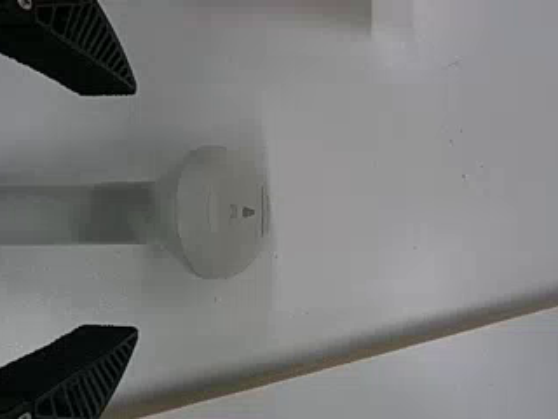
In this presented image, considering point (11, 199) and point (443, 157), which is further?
point (443, 157)

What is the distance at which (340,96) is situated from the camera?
26.8 centimetres

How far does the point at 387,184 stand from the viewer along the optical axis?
277mm

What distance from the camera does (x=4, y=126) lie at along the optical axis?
0.689ft

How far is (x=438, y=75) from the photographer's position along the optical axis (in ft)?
0.954

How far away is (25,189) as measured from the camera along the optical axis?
196mm

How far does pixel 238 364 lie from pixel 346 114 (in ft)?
0.606

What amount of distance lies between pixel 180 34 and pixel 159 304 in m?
0.170

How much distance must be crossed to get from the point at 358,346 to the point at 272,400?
73mm

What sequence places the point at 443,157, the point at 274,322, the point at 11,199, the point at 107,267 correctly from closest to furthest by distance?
the point at 11,199, the point at 107,267, the point at 274,322, the point at 443,157

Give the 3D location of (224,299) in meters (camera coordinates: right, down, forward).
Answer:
(-0.035, 0.057, 0.242)

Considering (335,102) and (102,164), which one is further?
(335,102)

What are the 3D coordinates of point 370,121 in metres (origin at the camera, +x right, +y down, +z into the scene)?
(0.066, -0.064, 0.274)

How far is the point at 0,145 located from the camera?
0.210 metres

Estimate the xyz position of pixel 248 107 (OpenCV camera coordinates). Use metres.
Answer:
(-0.020, -0.067, 0.249)

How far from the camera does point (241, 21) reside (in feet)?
0.817

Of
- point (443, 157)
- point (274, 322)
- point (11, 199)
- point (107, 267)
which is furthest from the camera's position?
point (443, 157)

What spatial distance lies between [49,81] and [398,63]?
0.766 ft

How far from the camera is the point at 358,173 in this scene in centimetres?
27.1

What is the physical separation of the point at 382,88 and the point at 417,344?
184mm

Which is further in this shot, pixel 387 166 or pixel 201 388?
pixel 387 166

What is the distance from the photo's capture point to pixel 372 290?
0.272m

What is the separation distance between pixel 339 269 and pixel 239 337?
81 millimetres
